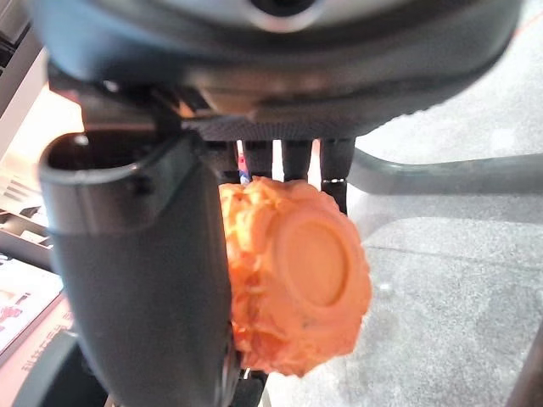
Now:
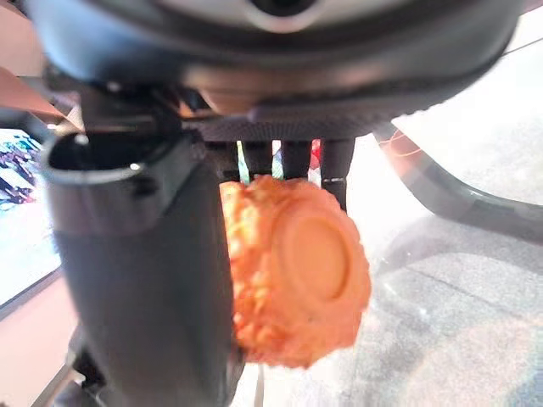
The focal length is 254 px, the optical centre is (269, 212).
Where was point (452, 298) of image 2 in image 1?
[404, 260]
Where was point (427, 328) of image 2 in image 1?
[393, 294]
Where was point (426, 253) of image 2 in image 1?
[372, 229]
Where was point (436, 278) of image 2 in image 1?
[387, 247]
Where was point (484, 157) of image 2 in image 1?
[392, 136]
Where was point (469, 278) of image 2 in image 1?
[412, 239]
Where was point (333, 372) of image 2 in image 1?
[325, 367]
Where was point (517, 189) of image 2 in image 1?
[426, 155]
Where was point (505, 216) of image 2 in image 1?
[423, 179]
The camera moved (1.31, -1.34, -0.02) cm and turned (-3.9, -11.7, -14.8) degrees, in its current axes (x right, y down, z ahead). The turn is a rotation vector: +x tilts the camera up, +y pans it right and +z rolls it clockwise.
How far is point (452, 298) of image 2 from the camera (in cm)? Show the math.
Match in image 1: (404, 260)
Lens distortion: small
Without the rotation = (404, 260) rotated by (3.9, 11.7, 14.8) degrees = (458, 292)
Shift in x = 458 - 452 = 6 px, too small to triangulate
Estimated depth: about 52.3 cm
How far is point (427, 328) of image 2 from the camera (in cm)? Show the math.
Match in image 1: (393, 294)
Lens distortion: small
Without the rotation = (393, 294) rotated by (3.9, 11.7, 14.8) degrees = (433, 323)
Shift in x = 433 - 427 = 6 px, too small to triangulate
Estimated depth: about 52.1 cm
